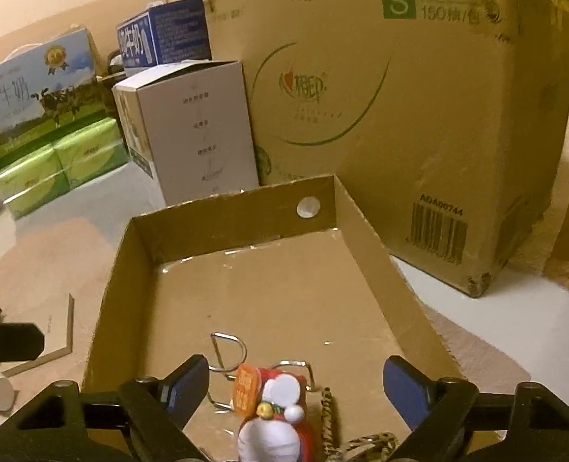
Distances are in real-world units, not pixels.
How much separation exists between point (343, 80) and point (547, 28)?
18.8 centimetres

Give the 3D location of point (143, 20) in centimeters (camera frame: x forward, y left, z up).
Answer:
(45.5, 20.9, 32.0)

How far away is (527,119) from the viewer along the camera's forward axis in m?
0.231

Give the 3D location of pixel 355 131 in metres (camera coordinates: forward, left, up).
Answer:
(0.320, -0.063, 0.091)

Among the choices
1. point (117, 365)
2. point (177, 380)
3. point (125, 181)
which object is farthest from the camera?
point (125, 181)

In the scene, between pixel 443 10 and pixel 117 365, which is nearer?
pixel 443 10

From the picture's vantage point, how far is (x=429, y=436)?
0.200 feet

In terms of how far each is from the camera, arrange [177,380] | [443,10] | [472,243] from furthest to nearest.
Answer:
[472,243], [443,10], [177,380]

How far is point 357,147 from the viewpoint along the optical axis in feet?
1.072

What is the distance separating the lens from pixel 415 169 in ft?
0.938

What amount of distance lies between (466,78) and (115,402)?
25.9 cm

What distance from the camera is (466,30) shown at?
7.66 inches

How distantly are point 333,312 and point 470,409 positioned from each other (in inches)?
8.98

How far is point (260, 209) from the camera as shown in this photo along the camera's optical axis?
1.221 ft

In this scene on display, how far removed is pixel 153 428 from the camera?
0.066 meters

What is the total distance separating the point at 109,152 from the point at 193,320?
484 mm

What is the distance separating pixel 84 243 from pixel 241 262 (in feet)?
0.802

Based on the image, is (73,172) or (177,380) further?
(73,172)

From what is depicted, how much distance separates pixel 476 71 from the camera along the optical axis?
0.668 ft

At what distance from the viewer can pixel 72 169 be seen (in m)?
0.609

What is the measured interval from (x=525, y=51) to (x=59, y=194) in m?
0.723

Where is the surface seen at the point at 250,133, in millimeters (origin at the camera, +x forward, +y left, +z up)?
(457, 43, 125)

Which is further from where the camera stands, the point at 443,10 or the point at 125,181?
the point at 125,181
